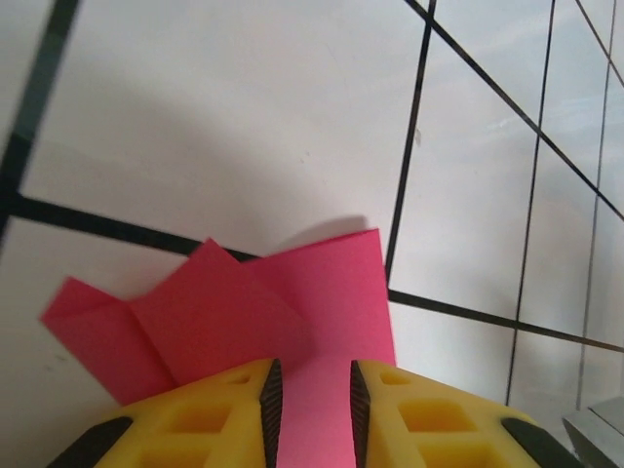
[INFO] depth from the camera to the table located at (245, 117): 4 in.
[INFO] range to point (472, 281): 6 in.
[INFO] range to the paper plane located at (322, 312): 4 in.
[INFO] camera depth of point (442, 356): 6 in.
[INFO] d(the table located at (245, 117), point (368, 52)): 2 in.
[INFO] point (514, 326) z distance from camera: 7 in.
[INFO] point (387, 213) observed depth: 5 in.
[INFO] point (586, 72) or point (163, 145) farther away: Point (586, 72).
